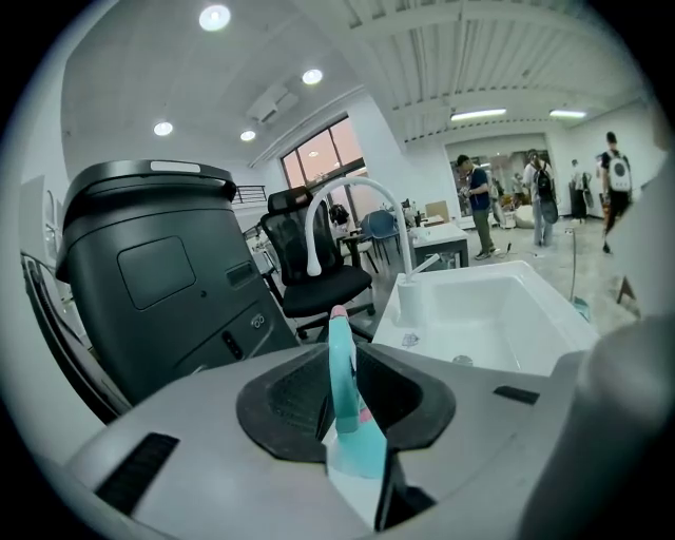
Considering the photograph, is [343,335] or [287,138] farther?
[287,138]

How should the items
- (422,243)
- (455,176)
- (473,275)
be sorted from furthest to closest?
(455,176), (422,243), (473,275)

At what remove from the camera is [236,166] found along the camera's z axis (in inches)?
185.63

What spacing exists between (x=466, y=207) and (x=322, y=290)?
4.819m

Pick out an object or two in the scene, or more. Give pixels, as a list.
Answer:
- bin [159,274]

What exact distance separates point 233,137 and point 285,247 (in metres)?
5.643

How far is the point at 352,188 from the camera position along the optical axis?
471.7 centimetres

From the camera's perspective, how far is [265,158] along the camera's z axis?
5036 millimetres

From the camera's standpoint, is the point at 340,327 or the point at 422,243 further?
the point at 422,243

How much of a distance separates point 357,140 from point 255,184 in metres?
4.283

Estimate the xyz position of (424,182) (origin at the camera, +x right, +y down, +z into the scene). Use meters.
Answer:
(2.232, -2.264, 3.663)

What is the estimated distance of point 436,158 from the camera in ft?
11.020

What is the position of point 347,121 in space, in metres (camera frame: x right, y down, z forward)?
(0.215, -4.621, 3.978)

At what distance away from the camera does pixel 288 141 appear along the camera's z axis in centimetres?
456.7

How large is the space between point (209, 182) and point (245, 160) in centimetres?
701.4

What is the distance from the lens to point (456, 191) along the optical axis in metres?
3.474

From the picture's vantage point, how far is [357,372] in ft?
0.333

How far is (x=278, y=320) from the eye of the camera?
54.9cm
